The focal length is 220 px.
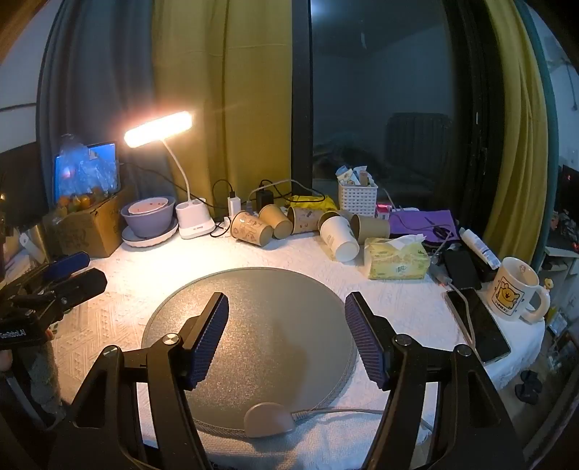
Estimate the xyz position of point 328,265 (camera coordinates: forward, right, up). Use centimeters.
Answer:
(44.8, 8.5, -5.9)

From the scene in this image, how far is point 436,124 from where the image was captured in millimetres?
764

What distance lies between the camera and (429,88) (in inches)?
26.59

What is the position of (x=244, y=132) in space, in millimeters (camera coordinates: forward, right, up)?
(536, -111, 274)

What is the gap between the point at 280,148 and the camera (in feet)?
1.889

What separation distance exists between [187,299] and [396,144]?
0.873 meters

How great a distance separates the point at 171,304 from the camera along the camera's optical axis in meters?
0.336

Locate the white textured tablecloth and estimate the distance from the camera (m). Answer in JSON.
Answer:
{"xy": [119, 289], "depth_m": 0.353}

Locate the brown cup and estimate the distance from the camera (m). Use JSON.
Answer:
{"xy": [371, 228], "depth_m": 0.476}

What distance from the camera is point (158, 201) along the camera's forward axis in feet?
1.905

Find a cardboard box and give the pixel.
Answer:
(87,228)

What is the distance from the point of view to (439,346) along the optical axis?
0.235m

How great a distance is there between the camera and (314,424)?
6.77 inches

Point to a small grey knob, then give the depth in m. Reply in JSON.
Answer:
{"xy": [268, 419], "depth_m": 0.170}

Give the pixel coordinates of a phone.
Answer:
(478, 322)

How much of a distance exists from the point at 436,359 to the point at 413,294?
0.334 metres

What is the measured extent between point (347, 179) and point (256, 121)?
29.0 centimetres

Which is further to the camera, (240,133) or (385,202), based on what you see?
(385,202)

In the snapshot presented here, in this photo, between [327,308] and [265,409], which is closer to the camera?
[265,409]

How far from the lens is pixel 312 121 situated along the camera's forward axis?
1.990 ft

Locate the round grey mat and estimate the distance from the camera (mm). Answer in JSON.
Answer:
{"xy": [253, 289], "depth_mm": 381}

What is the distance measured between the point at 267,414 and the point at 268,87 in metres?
0.635

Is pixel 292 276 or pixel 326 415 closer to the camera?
pixel 326 415
